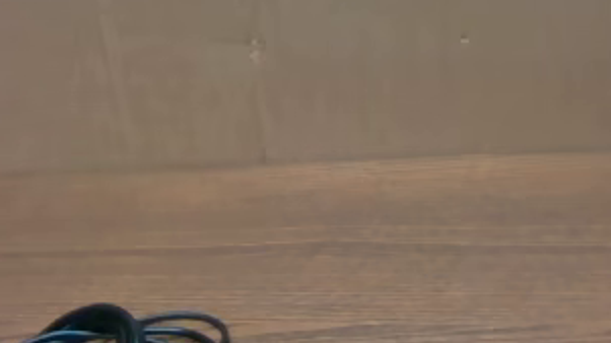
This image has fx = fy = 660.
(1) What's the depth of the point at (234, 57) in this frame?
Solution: 62.9 cm
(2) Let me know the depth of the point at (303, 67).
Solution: 62.1 cm
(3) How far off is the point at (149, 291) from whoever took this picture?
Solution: 47.5 cm
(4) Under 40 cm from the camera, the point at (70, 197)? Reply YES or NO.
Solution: NO
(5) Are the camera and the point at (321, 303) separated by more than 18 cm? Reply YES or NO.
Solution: YES
